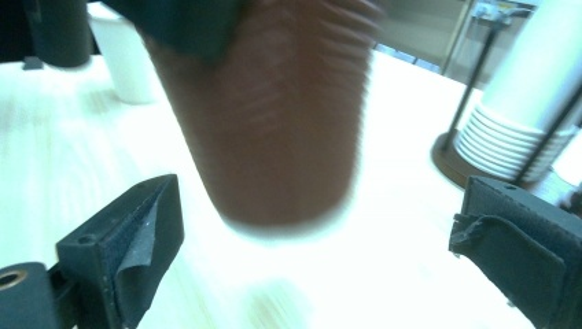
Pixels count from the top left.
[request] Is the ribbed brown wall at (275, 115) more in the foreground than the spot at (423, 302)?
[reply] Yes.
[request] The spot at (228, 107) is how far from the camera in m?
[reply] Depth: 0.064 meters.
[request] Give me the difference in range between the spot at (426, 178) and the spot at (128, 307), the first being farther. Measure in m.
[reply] Something like 0.192 meters.
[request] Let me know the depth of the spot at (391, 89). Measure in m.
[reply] Its depth is about 0.426 meters.
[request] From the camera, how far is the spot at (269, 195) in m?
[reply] It's about 0.080 meters away.
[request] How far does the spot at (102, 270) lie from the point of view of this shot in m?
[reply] About 0.066 meters from the camera.
